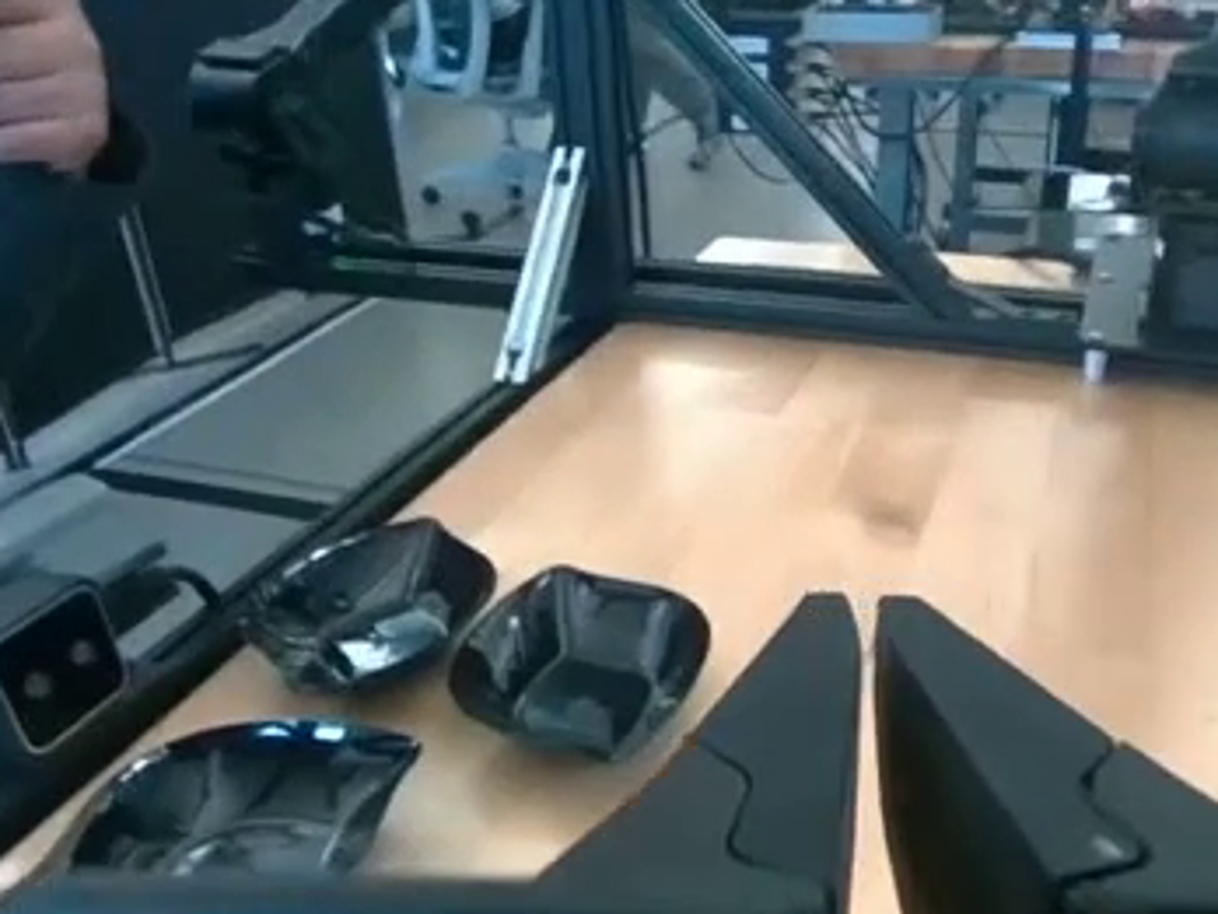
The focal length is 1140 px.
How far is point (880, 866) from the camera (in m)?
0.348
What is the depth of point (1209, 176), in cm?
58.3
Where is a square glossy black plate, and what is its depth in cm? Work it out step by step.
Location: (579, 660)
Edge pixels: (467, 638), (689, 686)
Size in the image = √((689 - 467)² + (686 - 638)²) = 227 px
Real size ≈ 7.7 cm
Depth = focal length × real size / size in the image = 1140 × 7.7 / 227 = 38.7 cm
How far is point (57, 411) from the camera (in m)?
2.508
